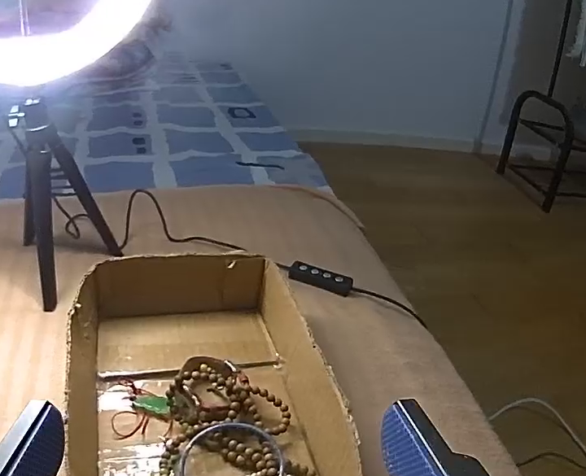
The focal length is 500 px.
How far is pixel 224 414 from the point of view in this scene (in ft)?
1.124

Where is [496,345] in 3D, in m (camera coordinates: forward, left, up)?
(1.018, -0.450, -0.225)

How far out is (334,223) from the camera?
0.673 m

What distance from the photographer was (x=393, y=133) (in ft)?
6.504

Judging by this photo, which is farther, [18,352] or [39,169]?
[39,169]

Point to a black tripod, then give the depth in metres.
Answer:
(45, 218), 0.441 metres

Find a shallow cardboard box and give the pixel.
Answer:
(320, 348)

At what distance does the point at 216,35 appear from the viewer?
5.238 ft

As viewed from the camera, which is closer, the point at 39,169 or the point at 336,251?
the point at 39,169

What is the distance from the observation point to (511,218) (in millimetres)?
1579

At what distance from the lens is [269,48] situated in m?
1.674

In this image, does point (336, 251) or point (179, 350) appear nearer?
point (179, 350)

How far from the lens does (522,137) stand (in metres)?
2.112

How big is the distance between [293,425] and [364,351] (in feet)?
0.396

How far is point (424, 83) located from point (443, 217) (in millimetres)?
681

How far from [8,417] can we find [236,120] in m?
0.836

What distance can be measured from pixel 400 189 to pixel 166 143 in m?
0.974

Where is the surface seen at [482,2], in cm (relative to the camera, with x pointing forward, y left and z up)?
(177.4, -79.1, 95.3)

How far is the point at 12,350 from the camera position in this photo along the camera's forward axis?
0.385 m
